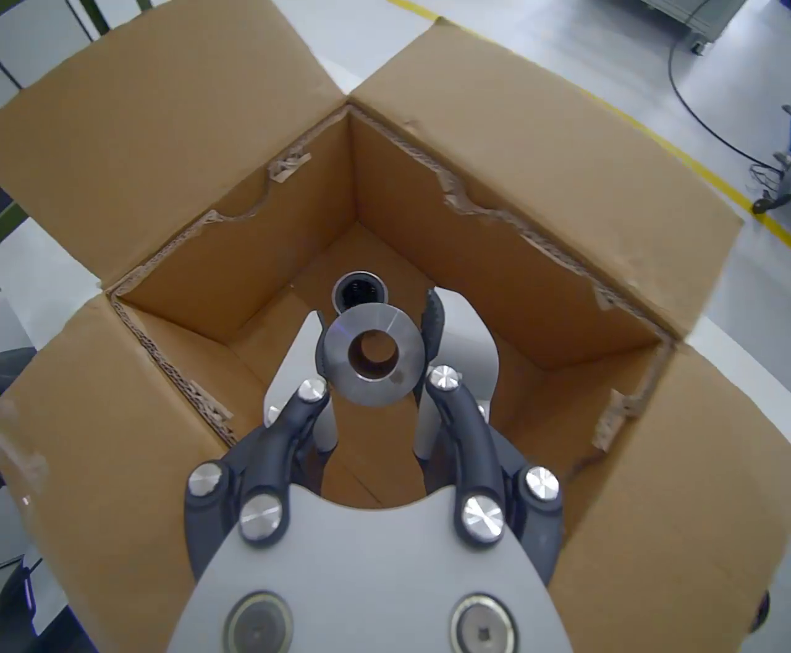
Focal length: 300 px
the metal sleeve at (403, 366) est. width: 3.6 centimetres
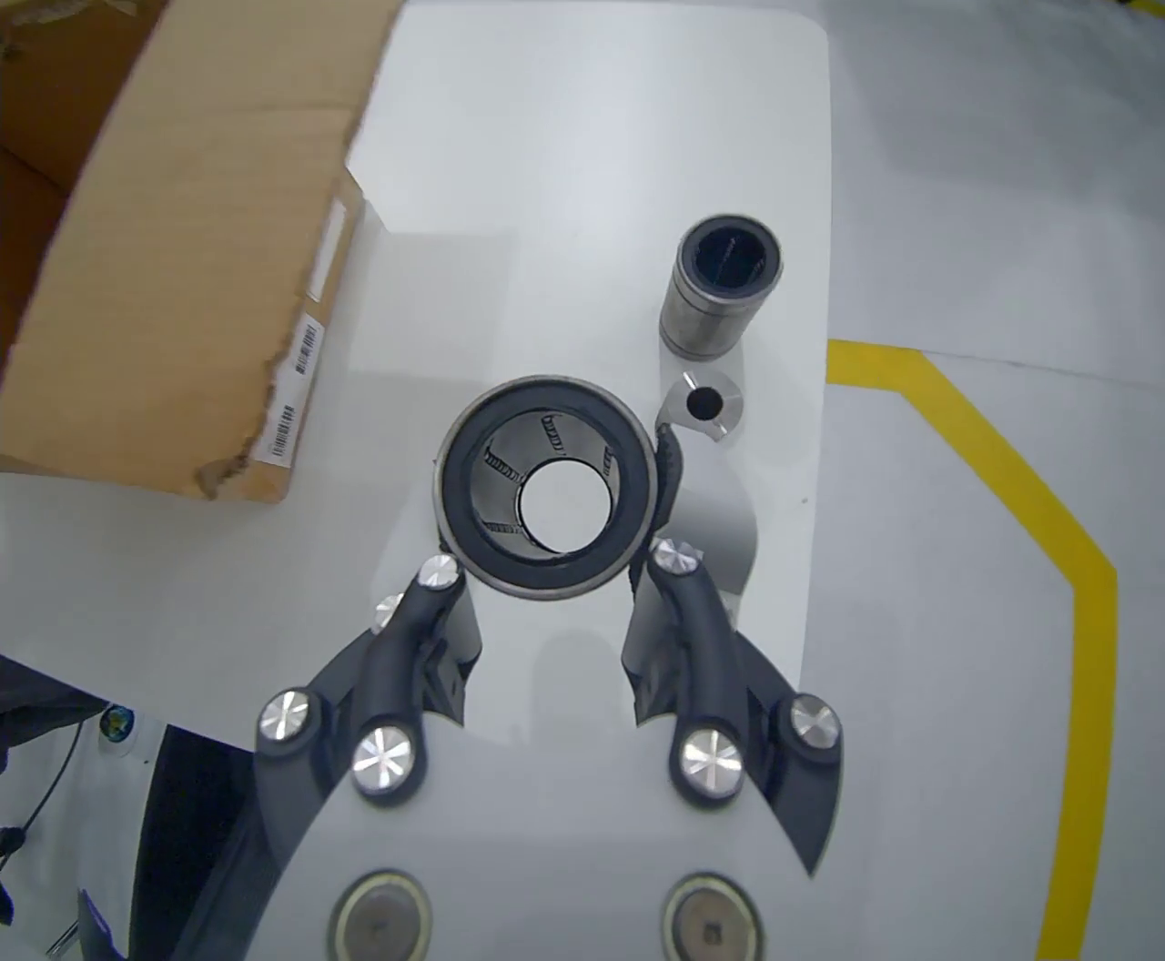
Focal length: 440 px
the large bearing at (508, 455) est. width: 5.1 centimetres
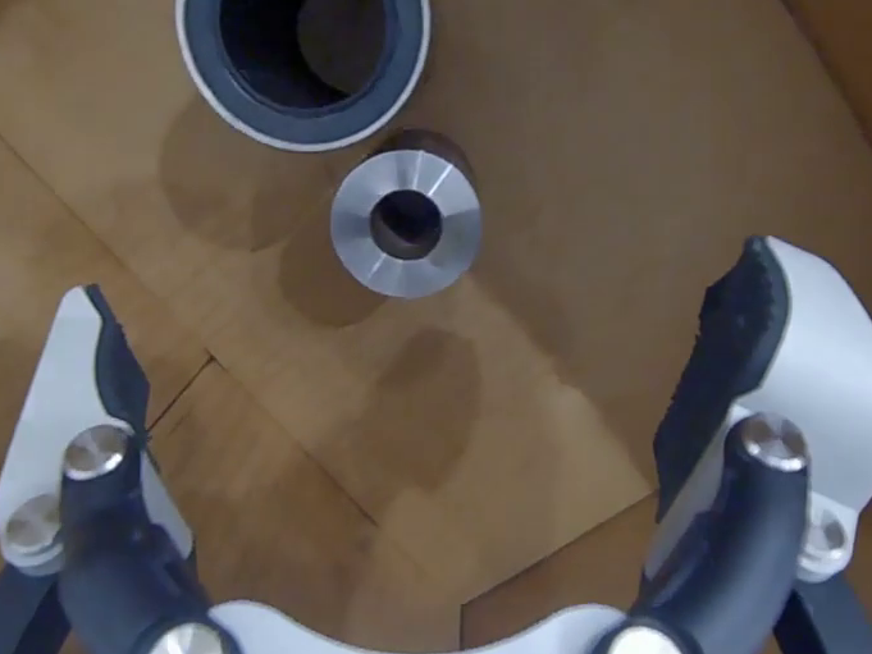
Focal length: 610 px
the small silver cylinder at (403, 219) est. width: 3.9 centimetres
